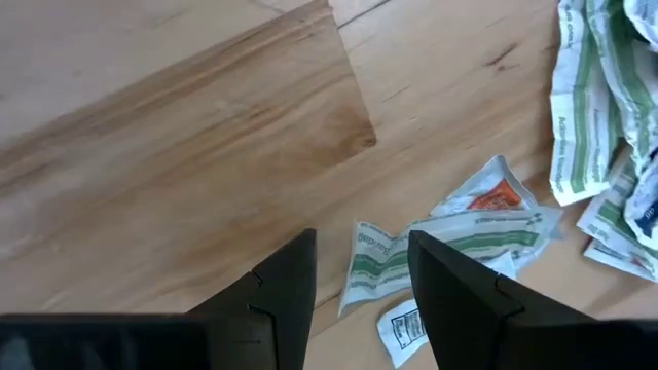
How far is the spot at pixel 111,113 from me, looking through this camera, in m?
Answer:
0.076 metres.
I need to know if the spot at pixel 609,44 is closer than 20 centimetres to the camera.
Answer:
Yes.
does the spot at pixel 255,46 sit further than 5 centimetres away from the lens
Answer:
Yes.
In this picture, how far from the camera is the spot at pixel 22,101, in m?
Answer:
0.070 metres.
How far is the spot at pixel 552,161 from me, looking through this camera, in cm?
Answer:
12.0 centimetres.
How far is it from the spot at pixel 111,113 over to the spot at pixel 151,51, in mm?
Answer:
17 millimetres.
